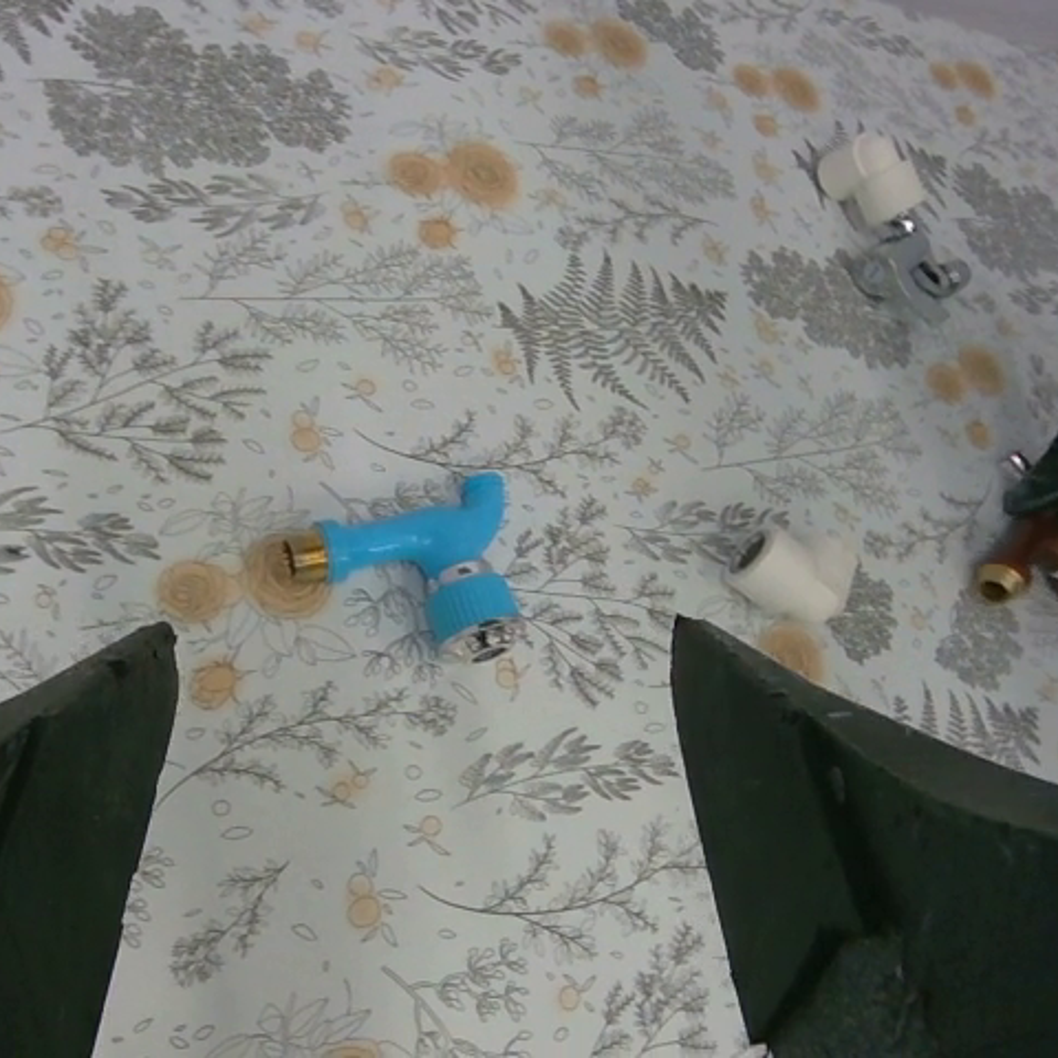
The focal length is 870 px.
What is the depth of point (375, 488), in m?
0.400
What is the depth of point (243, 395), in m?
0.393
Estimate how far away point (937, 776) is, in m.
0.081
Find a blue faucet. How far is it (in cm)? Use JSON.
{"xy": [472, 611], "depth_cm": 35.5}
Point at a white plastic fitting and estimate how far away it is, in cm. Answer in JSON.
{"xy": [869, 175], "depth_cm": 55.5}
